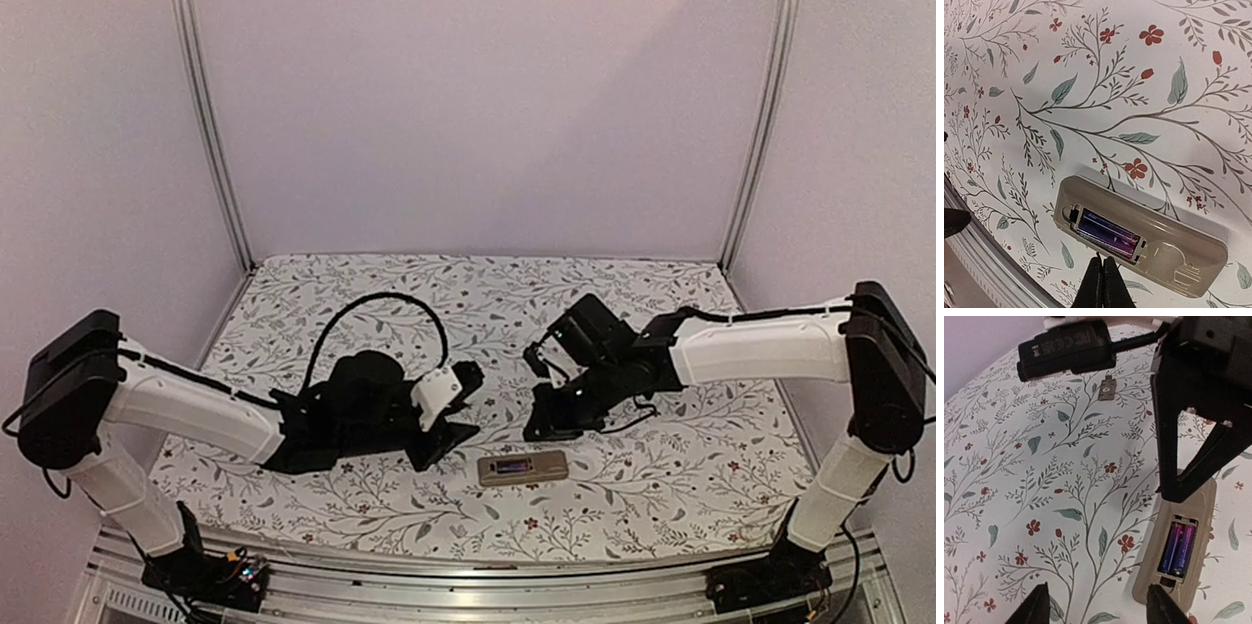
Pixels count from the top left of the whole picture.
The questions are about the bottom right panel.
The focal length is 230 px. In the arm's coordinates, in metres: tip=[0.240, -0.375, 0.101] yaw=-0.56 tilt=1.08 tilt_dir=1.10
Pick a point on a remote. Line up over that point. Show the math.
Remote: pixel (1182, 542)
Where the gripper would land: (1118, 608)
Offset right in the picture: about 0.055 m
Offset up in the picture: about 0.045 m
Picture right, in the arm's axes = (cos(yaw), sin(yaw)) = (cos(-0.56), sin(-0.56)) = (0.847, -0.531)
Picture up, in the arm's axes = (-sin(yaw), cos(yaw)) = (0.531, 0.847)
Move = offset right * picture right + offset up * picture up = 0.055 * (0.847, -0.531) + 0.045 * (0.531, 0.847) = (0.070, 0.009) m
Target = tip + move = (0.240, -0.375) + (0.070, 0.009) = (0.310, -0.366) m
Length of the move = sqrt(0.070^2 + 0.009^2) = 0.071 m
Already lined up (within 0.02 m)? 0.071 >= 0.02, so no
